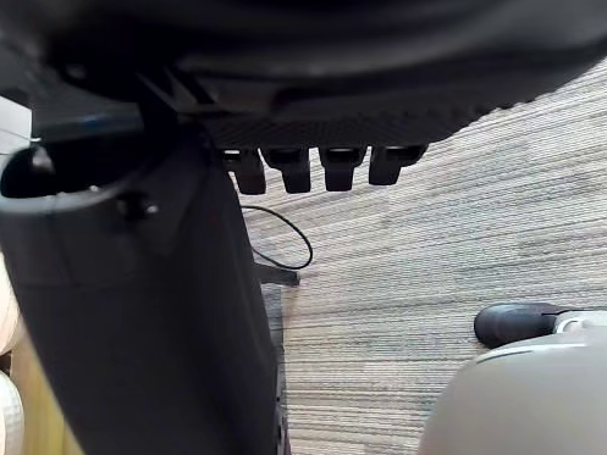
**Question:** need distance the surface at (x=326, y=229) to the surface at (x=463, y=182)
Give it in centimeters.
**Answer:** 24.6

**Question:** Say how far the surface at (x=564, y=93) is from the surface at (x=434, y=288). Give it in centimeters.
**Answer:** 34.5

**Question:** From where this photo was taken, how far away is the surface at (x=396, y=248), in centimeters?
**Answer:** 62.5

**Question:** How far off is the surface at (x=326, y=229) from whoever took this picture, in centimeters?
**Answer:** 69.5

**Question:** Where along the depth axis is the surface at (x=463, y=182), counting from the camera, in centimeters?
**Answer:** 59.7

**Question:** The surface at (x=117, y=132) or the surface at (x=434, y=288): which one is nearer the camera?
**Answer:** surface at (x=117, y=132)

